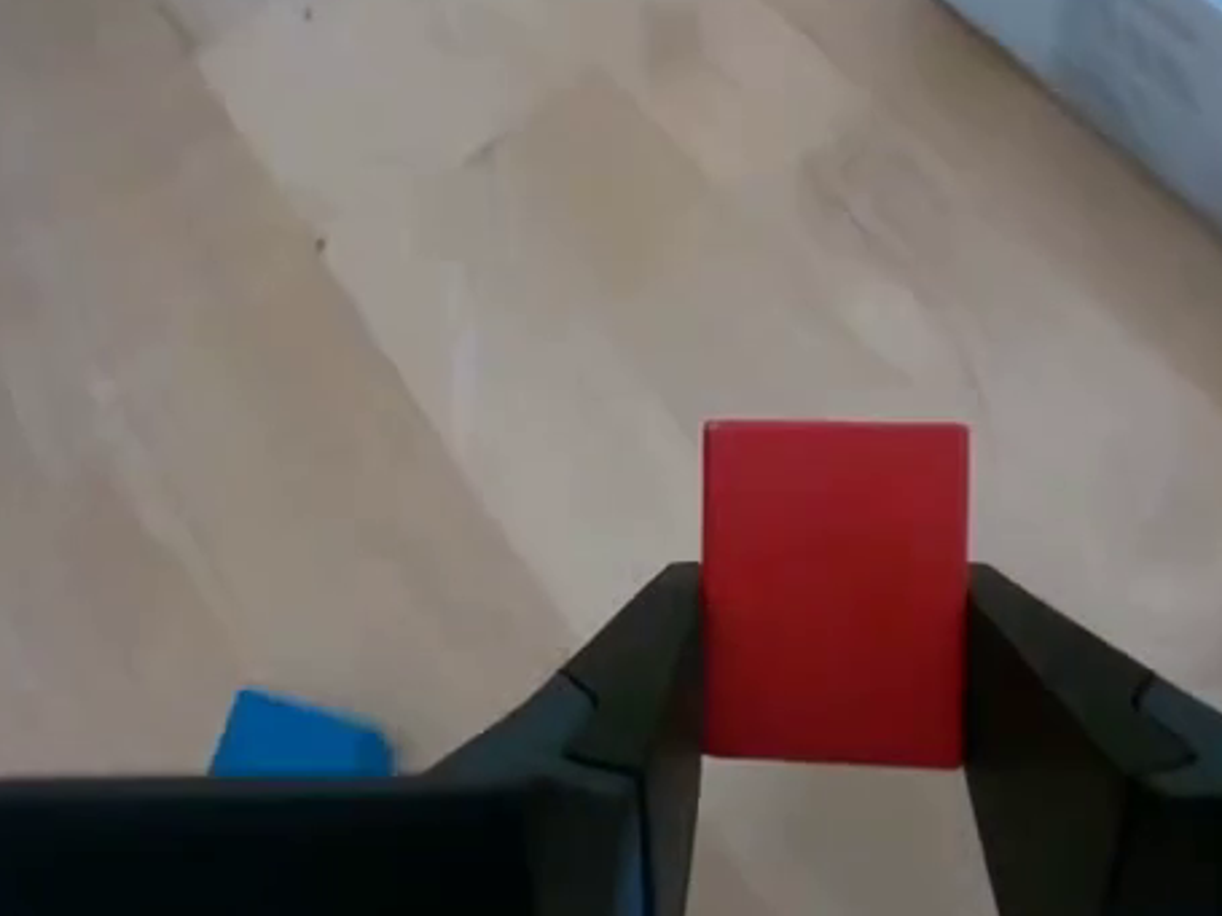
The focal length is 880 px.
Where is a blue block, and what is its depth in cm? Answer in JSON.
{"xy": [296, 740], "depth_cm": 17.6}
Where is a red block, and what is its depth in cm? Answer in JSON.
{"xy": [833, 562], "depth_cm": 9.6}
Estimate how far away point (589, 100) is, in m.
0.24
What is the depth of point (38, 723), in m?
0.21
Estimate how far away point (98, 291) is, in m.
0.25
